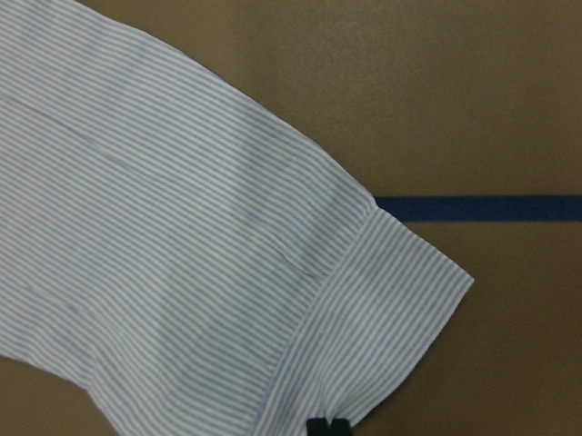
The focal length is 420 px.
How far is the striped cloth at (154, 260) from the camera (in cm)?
17.4
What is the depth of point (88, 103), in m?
0.184
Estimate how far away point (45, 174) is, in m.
0.184
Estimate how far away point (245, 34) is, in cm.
17.8
